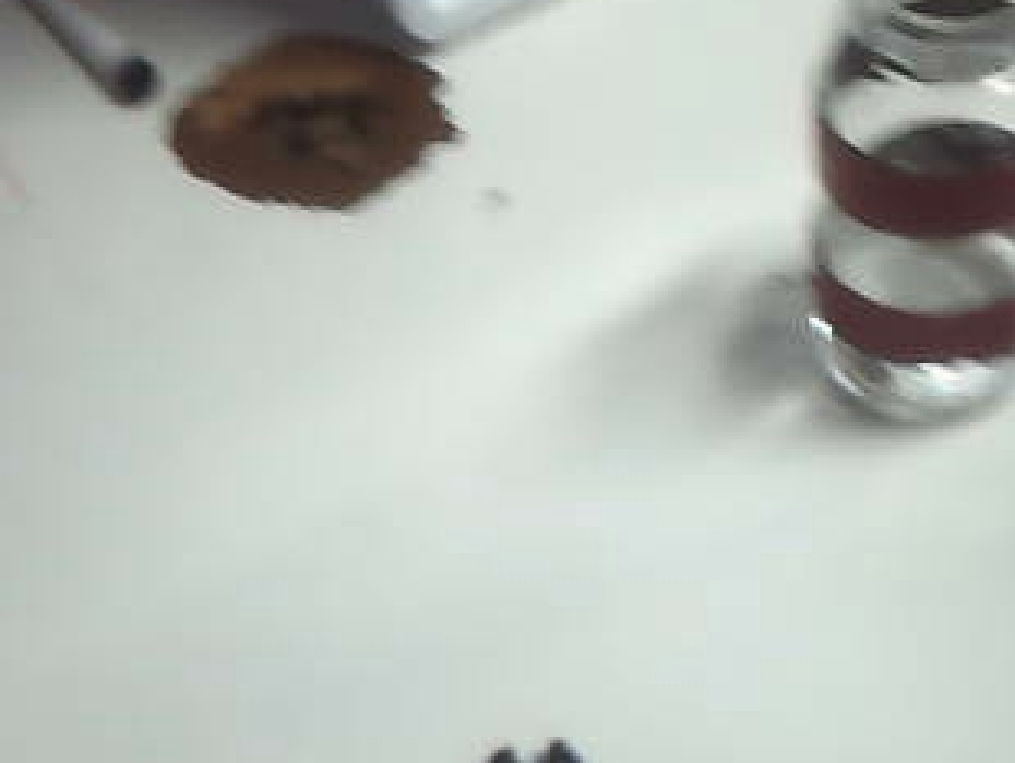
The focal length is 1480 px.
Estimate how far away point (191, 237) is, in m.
0.494
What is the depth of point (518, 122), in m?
0.498
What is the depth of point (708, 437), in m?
0.414
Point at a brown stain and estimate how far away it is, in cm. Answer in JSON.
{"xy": [319, 119], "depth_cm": 51.7}
